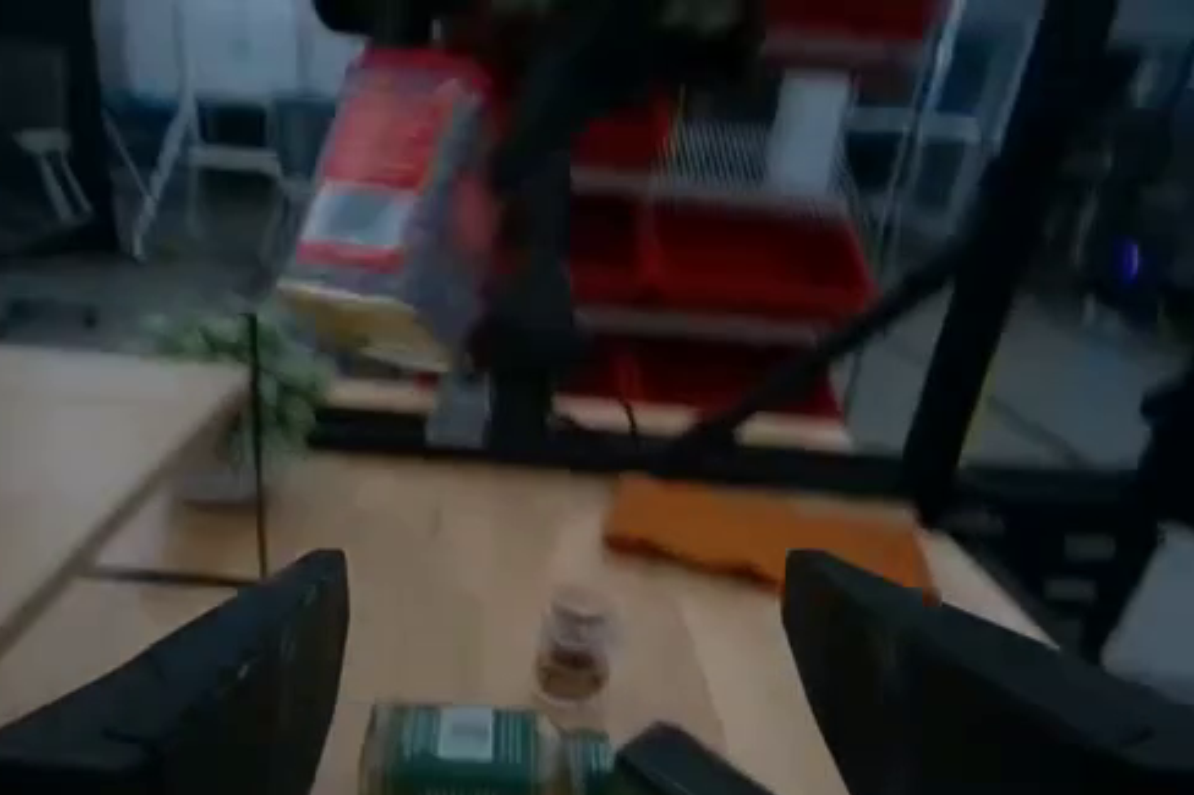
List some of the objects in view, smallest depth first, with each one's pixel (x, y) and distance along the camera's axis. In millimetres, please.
1. small glass jar: [573, 659]; 413 mm
2. green potted plant: [294, 380]; 566 mm
3. orange cloth: [732, 532]; 606 mm
4. red plastic bin: [700, 375]; 2122 mm
5. red plastic bin: [698, 258]; 2184 mm

